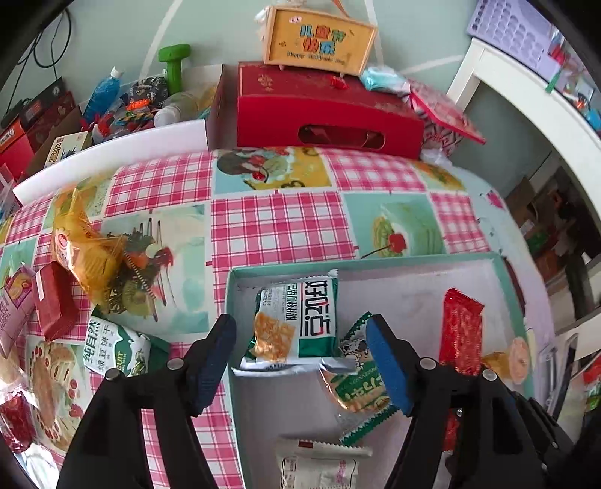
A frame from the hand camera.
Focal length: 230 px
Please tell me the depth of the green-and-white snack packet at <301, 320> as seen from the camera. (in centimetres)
13.1
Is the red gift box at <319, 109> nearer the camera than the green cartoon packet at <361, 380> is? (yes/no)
No
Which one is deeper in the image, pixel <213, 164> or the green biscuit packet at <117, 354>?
pixel <213, 164>
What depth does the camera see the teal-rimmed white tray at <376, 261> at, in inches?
6.8
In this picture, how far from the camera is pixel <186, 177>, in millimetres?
205
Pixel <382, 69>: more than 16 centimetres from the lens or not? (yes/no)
Yes
